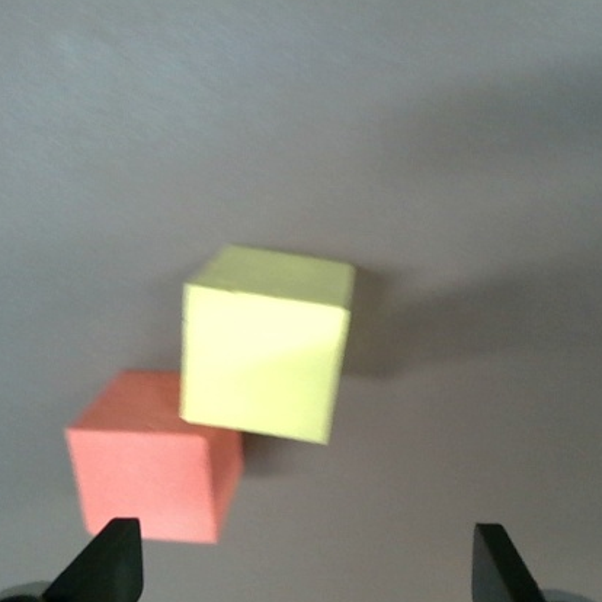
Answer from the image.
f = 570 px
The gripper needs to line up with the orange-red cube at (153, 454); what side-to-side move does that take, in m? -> left: 0.073
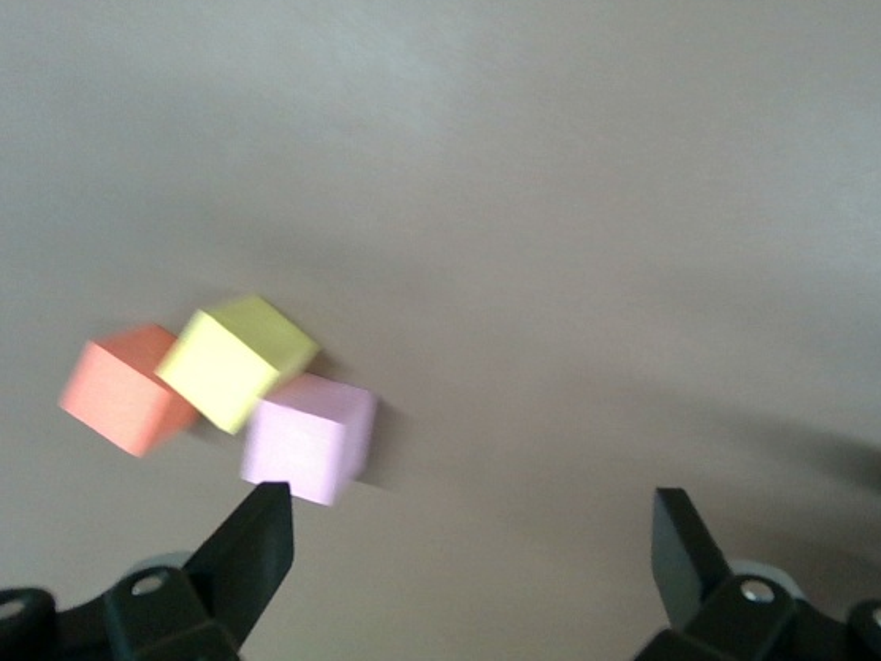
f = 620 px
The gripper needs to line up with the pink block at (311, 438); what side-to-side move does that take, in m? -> left: 0.122
